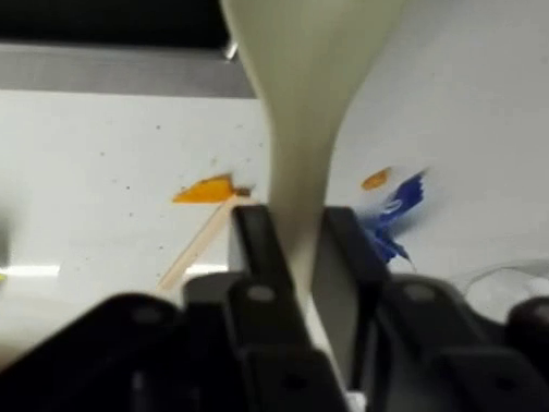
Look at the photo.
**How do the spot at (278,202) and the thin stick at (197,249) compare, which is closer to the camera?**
The spot at (278,202) is in front.

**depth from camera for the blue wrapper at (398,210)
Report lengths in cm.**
I'd estimate 30.2 cm.

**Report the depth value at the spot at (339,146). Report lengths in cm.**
About 27.0 cm.

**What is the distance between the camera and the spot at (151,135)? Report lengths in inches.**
Maybe 9.6 in.

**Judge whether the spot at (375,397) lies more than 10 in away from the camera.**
Nope.

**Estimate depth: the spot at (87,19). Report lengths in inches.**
I'd say 7.7 in.

